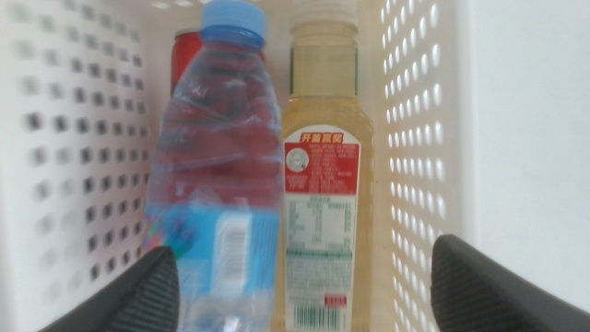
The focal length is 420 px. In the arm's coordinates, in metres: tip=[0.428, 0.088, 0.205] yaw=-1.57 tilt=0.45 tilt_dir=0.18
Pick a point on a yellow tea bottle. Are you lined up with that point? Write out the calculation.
Yellow tea bottle: at (324, 184)
Where the gripper would land: (323, 230)
Offset right in the picture ≈ 0.002 m
Offset up in the picture ≈ 0.025 m
Picture right, in the arm's axes = (cos(yaw), sin(yaw)) = (cos(-1.57), sin(-1.57)) = (0.001, -1.000)
Picture up, in the arm's axes = (-sin(yaw), cos(yaw)) = (1.000, 0.001)
Move = offset right × picture right + offset up × picture up = 0.002 × (0.001, -1.000) + 0.025 × (1.000, 0.001) = (0.025, -0.002) m
Goal = tip + move = (0.428, 0.088) + (0.025, -0.002) = (0.453, 0.086) m
Length of the move = √(0.025² + (-0.002)²) = 0.025 m
Lined up (within 0.02 m)? 0.025 ≥ 0.02, so no
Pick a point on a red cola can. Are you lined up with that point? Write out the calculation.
Red cola can: at (189, 55)
Where the gripper would land: (323, 230)
Offset right in the picture ≈ -0.066 m
Offset up in the picture ≈ 0.096 m
Picture right, in the arm's axes = (cos(yaw), sin(yaw)) = (cos(-1.57), sin(-1.57)) = (0.001, -1.000)
Picture up, in the arm's axes = (-sin(yaw), cos(yaw)) = (1.000, 0.001)
Move = offset right × picture right + offset up × picture up = -0.066 × (0.001, -1.000) + 0.096 × (1.000, 0.001) = (0.096, 0.066) m
Goal = tip + move = (0.428, 0.088) + (0.096, 0.066) = (0.524, 0.154) m
Length of the move = √(0.096² + 0.066²) = 0.116 m
Lined up (within 0.02 m)? 0.116 ≥ 0.02, so no
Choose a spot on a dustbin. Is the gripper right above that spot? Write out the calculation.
Dustbin: at (419, 138)
Where the gripper would land: (323, 230)
Offset right in the picture ≈ 0.053 m
Offset up in the picture ≈ 0.047 m
Picture right, in the arm's axes = (cos(yaw), sin(yaw)) = (cos(-1.57), sin(-1.57)) = (0.001, -1.000)
Picture up, in the arm's axes = (-sin(yaw), cos(yaw)) = (1.000, 0.001)
Move = offset right × picture right + offset up × picture up = 0.053 × (0.001, -1.000) + 0.047 × (1.000, 0.001) = (0.047, -0.053) m
Goal = tip + move = (0.428, 0.088) + (0.047, -0.053) = (0.475, 0.035) m
Length of the move = √(0.047² + (-0.053)²) = 0.071 m
Lined up (within 0.02 m)? 0.071 ≥ 0.02, so no
